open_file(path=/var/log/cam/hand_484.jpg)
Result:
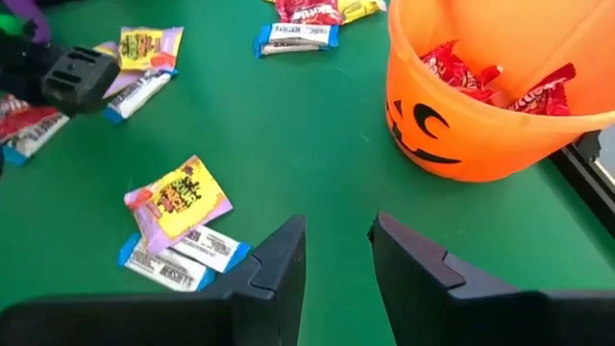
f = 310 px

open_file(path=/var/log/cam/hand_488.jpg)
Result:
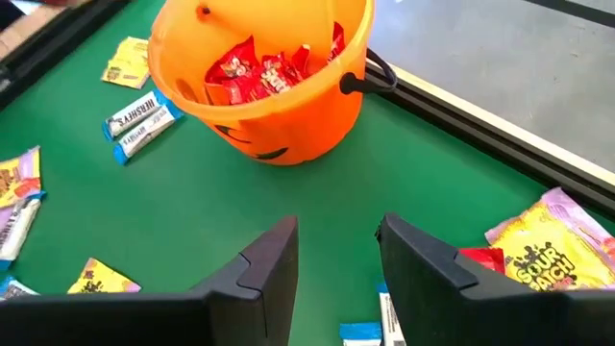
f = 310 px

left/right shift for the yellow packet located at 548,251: 170 mm right.
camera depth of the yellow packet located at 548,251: 237 mm.
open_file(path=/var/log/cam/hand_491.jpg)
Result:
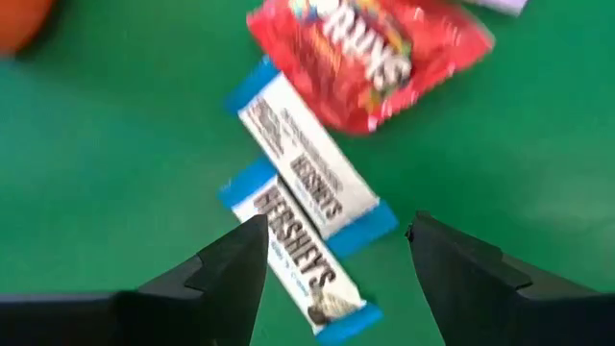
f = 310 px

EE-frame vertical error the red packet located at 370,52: 57 mm up.
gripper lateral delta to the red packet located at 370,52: 12 mm right.
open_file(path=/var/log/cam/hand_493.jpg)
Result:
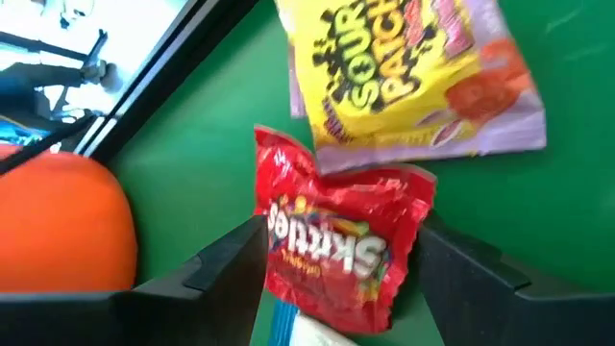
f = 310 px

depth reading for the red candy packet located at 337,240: 112 mm.
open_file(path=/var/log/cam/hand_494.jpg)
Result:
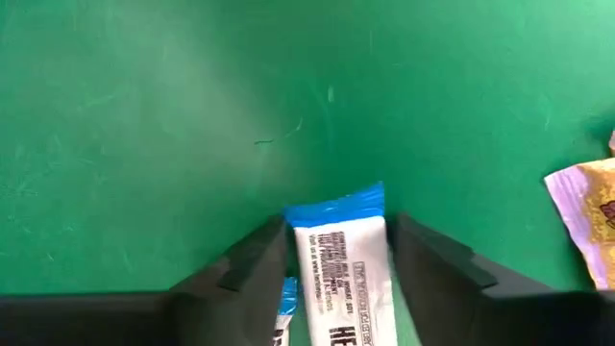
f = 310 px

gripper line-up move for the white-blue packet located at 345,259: 0 mm right, 7 mm down.
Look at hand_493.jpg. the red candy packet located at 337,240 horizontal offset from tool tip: 2 mm left.
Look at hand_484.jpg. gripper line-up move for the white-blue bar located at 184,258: 126 mm left, 112 mm down.
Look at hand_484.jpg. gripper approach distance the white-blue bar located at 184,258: 136 mm.
